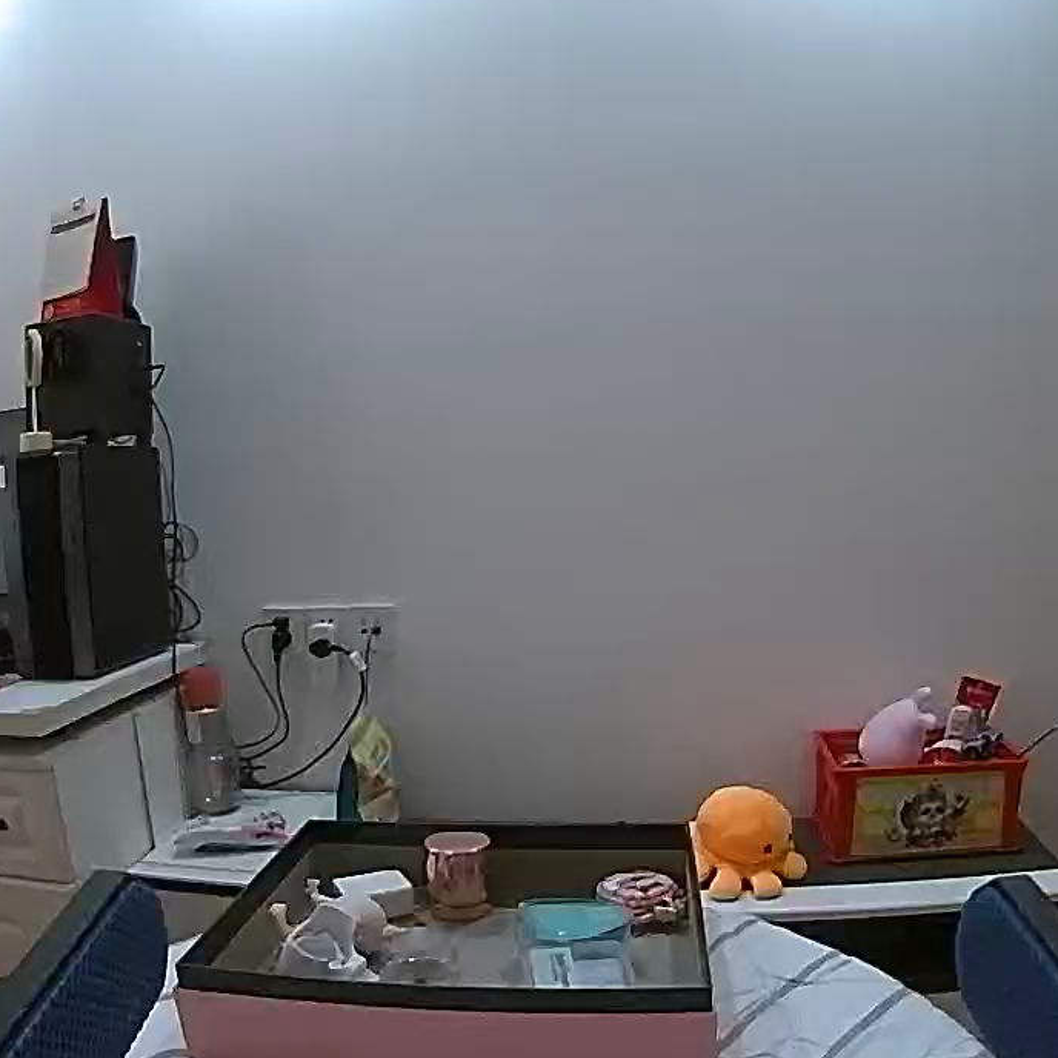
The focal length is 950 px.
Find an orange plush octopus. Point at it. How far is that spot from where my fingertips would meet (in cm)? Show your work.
Where the fingertips would meet: pixel (562, 875), depth ≈ 12.9 cm
Orange plush octopus: pixel (740, 826), depth ≈ 132.9 cm
Ahead = object depth - fingertip depth = 132.9 - 12.9 = 120.0 cm
Right of the fingertips ≈ 26.8 cm
Down from the fingertips ≈ 27.0 cm
Distance = sqrt(ahead^2 + right^2 + down^2) = sqrt(120.0^2 + 26.8^2 + 27.0^2) = 125.9 cm
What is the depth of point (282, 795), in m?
1.64
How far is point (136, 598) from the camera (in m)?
1.49
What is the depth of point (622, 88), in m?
1.48
